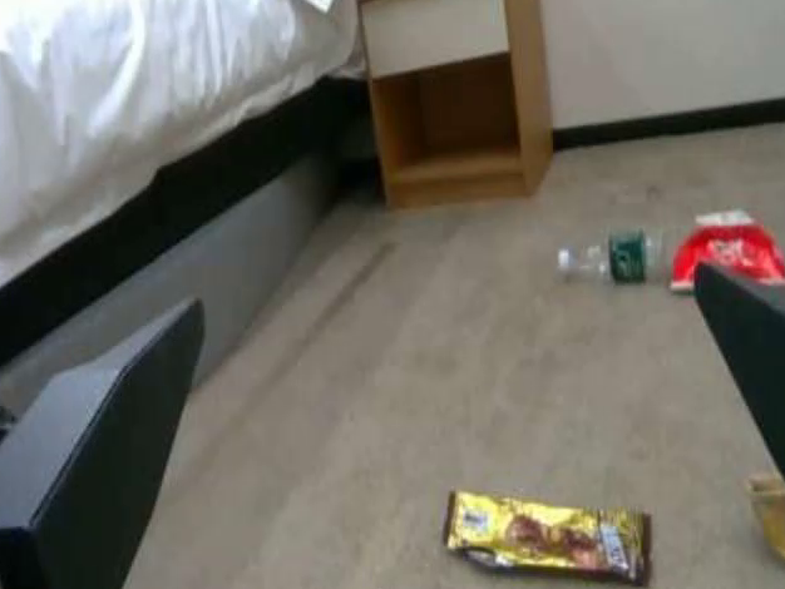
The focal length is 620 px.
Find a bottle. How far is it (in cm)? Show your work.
Location: (630, 258)
Edge pixels: (557, 262), (662, 254)
Size in the image = √((662 − 557)² + (262 − 254)²) = 105 px
Real size ≈ 17.4 cm
Distance from the camera = focal length × real size ÷ size in the image = 620 × 17.4 ÷ 105 = 102.7 cm
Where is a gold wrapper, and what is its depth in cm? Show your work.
Location: (497, 531)
Edge pixels: (445, 525), (649, 549)
Size in the image = √((649 − 445)² + (549 − 525)²) = 205 px
Real size ≈ 20.1 cm
Distance from the camera = focal length × real size ÷ size in the image = 620 × 20.1 ÷ 205 = 60.8 cm
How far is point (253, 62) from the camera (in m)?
1.210
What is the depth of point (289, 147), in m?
1.442
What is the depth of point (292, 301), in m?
1.319
